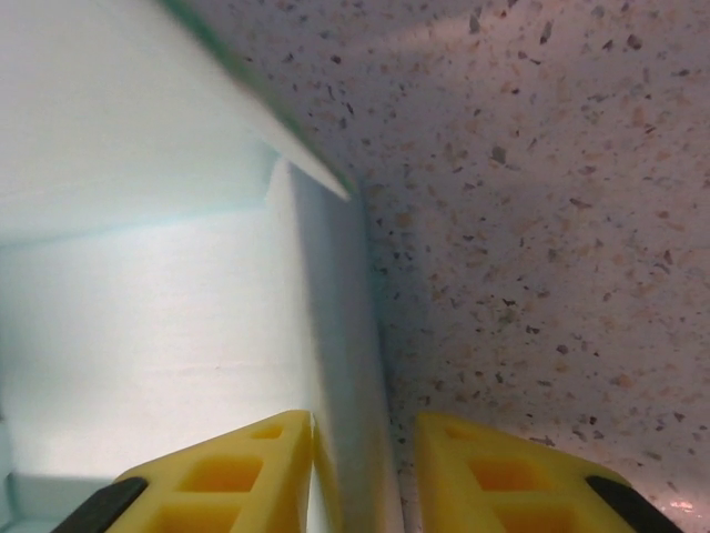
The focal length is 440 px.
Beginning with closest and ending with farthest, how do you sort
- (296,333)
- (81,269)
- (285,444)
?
(285,444) < (296,333) < (81,269)

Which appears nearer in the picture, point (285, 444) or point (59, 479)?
point (285, 444)

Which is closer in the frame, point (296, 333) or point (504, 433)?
point (504, 433)

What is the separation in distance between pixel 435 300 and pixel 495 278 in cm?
1.5

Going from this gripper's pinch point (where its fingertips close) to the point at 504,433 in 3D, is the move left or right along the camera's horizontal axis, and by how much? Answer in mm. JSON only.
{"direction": "right", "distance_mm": 25}

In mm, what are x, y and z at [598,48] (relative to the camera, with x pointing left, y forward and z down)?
(-53, 94, -49)

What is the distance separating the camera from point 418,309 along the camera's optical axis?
110 mm

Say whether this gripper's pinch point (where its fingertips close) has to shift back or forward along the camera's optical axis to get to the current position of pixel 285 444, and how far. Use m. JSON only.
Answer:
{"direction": "back", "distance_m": 0.019}

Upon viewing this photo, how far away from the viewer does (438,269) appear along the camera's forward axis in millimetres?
107

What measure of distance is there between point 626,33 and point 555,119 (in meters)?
0.02

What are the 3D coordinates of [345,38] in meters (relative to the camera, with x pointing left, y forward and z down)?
(0.003, 0.111, -0.060)

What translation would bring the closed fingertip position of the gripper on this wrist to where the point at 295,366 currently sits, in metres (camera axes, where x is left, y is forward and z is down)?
(0.018, 0.025, -0.009)

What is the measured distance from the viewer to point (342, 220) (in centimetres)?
10.1

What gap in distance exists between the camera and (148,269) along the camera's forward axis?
0.428 feet

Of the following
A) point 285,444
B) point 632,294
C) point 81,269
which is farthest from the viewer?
point 81,269

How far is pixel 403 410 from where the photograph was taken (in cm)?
11.2

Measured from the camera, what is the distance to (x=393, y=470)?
0.373 ft

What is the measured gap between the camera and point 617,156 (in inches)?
3.70

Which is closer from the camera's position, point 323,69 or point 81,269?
point 323,69

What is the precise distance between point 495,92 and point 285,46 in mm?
57

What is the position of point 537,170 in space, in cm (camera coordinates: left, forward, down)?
(-4.1, 9.9, -2.3)

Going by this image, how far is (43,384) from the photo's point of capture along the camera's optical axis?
0.485 ft

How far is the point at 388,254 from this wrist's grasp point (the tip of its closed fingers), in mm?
43

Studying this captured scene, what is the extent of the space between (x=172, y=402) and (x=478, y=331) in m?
0.09

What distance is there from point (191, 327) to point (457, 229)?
8.1 centimetres

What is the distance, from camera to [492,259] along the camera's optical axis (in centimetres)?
10.3

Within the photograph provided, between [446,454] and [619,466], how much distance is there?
0.06 metres
